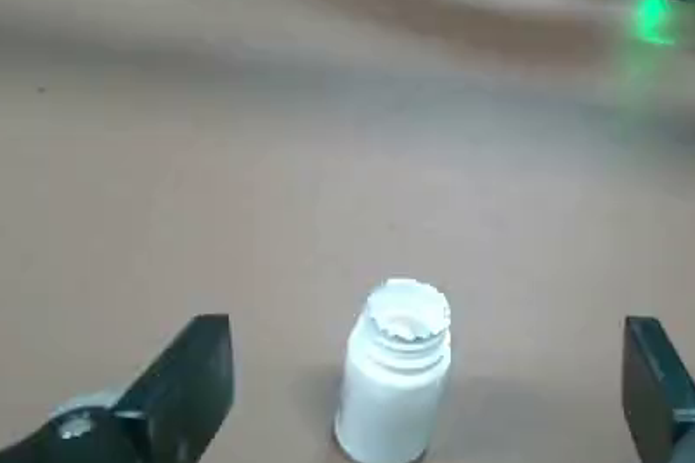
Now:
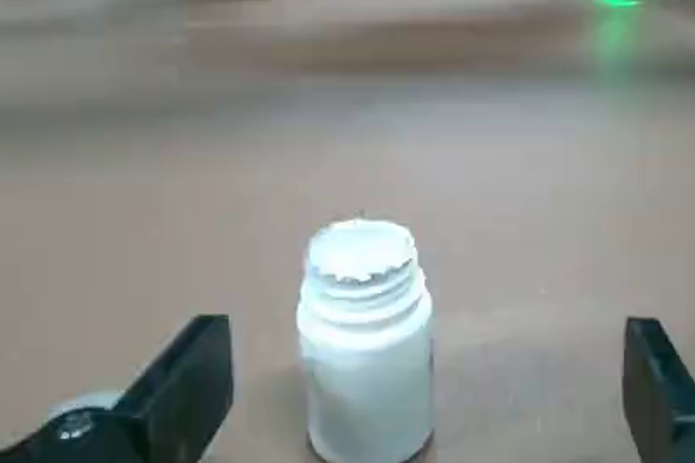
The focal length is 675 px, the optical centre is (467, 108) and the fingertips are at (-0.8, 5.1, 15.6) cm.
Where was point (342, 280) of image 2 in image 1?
[391, 335]
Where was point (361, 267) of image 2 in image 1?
[407, 327]
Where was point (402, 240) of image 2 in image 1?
[441, 309]
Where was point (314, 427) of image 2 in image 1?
[340, 425]
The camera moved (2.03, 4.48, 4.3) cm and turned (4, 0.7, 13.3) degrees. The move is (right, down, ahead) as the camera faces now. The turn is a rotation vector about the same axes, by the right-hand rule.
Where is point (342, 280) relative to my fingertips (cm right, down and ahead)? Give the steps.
In image 1: (391, 335)
Lens distortion: small
Without the rotation = (391, 335) rotated by (-4, -0.7, -13.3) degrees = (442, 401)
Parallax in y = 401 − 280 = 121 px
Pixels from centre = 401 − 108 = 293 px
Depth = (focal length × move down − pixels from centre × move ahead) ÷ parallax = (675 × 4.48 − 293 × 4.3) ÷ 121 = (3024 − 1259.9) ÷ 121 = 1764.1 ÷ 121 = 14.6 cm
Right of the camera = (x − centre x) × depth ÷ focal length = (342 − 467) × 14.6 ÷ 675 = -2.7 cm
Down from the camera = (y − centre y) × depth ÷ focal length = (280 − 108) × 14.6 ÷ 675 = 3.7 cm
From the fingertips = (right, down, depth) − fingertips = (-2.7, 3.7, 14.6) − (-0.8, 5.1, 15.6) = (-1.9, -1.4, -1.0) cm
Between the fingers? maybe
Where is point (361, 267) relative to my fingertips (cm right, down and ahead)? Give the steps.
In image 1: (407, 327)
Lens distortion: small
Without the rotation = (407, 327) rotated by (-4, -0.7, -13.3) degrees = (456, 389)
Parallax in y = 389 − 267 = 122 px
Pixels from centre = 389 − 108 = 281 px
Depth = (focal length × move down − pixels from centre × move ahead) ÷ parallax = (675 × 4.48 − 281 × 4.3) ÷ 122 = (3024 − 1208.3) ÷ 122 = 1815.7 ÷ 122 = 14.9 cm
Right of the camera = (x − centre x) × depth ÷ focal length = (361 − 467) × 14.9 ÷ 675 = -2.3 cm
Down from the camera = (y − centre y) × depth ÷ focal length = (267 − 108) × 14.9 ÷ 675 = 3.5 cm
From the fingertips = (right, down, depth) − fingertips = (-2.3, 3.5, 14.9) − (-0.8, 5.1, 15.6) = (-1.5, -1.6, -0.7) cm
Between the fingers? maybe
